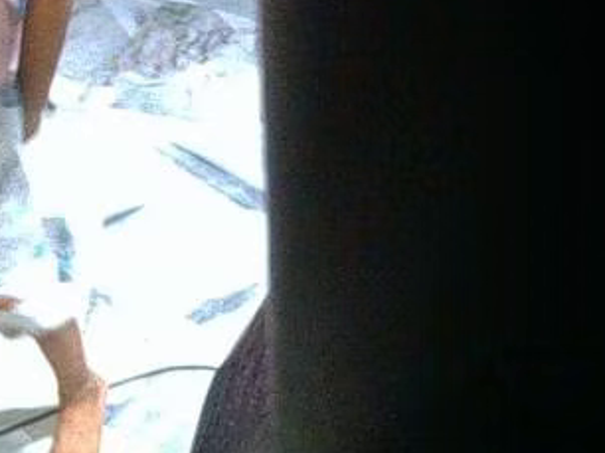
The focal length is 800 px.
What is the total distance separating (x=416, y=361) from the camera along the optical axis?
0.242 feet

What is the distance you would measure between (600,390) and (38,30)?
2.887ft

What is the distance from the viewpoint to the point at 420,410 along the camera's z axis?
7.3 centimetres

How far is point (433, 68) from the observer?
2.85 inches

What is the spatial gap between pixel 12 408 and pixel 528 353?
1.191 metres

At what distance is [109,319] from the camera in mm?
1326

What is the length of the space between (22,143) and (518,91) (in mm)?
903

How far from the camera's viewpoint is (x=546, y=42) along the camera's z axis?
0.226 feet

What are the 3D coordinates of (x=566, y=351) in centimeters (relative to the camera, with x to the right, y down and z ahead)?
(2.4, 1.1, 7.2)

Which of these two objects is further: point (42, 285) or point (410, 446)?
point (42, 285)

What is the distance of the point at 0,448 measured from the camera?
3.632ft

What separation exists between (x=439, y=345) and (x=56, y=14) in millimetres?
867

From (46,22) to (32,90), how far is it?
0.271ft

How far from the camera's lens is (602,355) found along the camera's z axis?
7.1cm

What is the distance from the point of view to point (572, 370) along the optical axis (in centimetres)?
7.2

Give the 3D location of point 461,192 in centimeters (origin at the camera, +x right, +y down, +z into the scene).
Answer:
(1.4, -0.3, 7.2)

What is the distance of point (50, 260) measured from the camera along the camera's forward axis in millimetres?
988

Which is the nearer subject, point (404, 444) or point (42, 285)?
point (404, 444)

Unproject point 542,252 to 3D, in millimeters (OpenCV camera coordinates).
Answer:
(21, 2, 71)
